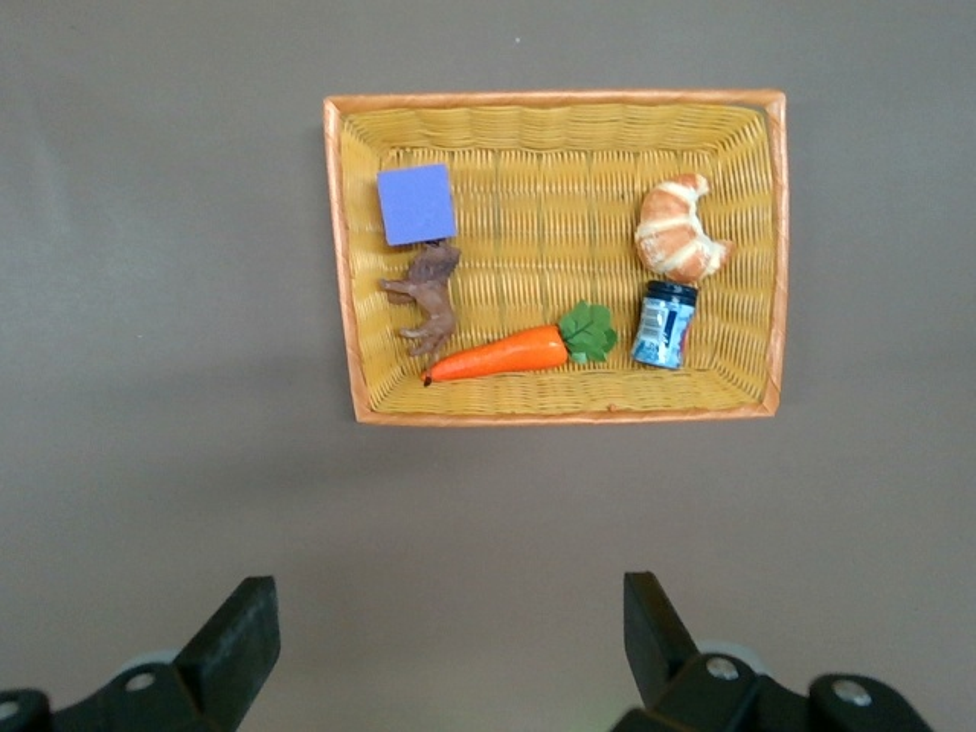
Width across the purple cube at pixel (415, 194), please. (in inches) -> around 2.3 in
What depth does the camera see the croissant at pixel (673, 243) at? (in inches) -> around 20.8 in
i wonder if the yellow woven tray at pixel (554, 168) is wider than 7 in
Write 1 for yes and 0 for no. -> 1
